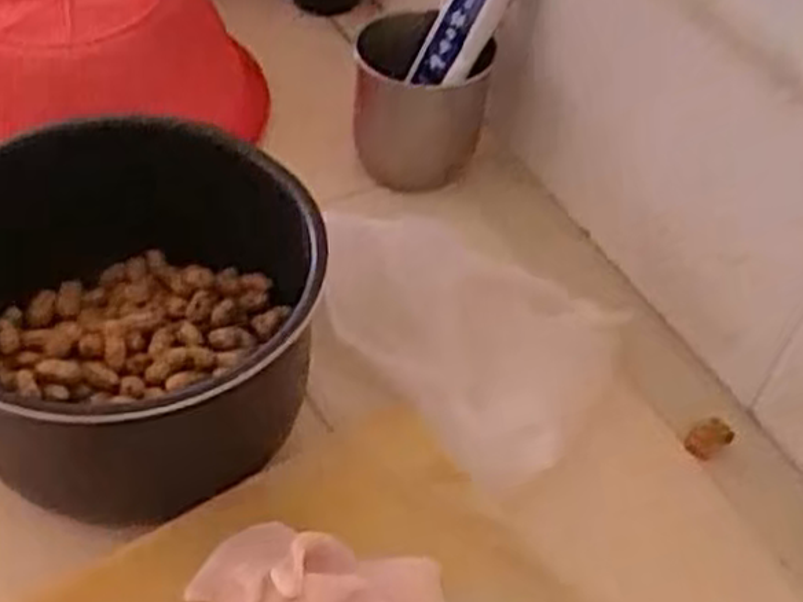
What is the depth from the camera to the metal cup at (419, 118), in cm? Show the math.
Edges: (425, 9), (424, 191)
Physical span across the line of sight ≈ 14.2 cm
Span in pixels = √((425 - 424)² + (191 - 9)²) = 182 px
Focal length ≈ 1040 px
Distance from the camera = focal length × physical span / span in pixels = 1040 × 14.2 / 182 = 81.1 cm
